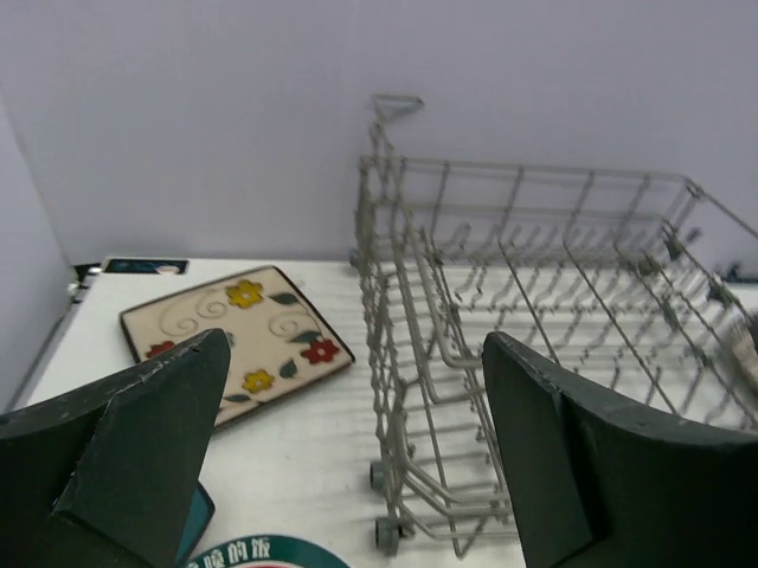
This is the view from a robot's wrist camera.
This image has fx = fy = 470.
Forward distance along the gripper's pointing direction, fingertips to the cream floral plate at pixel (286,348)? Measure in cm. Around 21.0 centimetres
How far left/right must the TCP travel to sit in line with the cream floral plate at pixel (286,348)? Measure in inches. 3.7 inches to the left
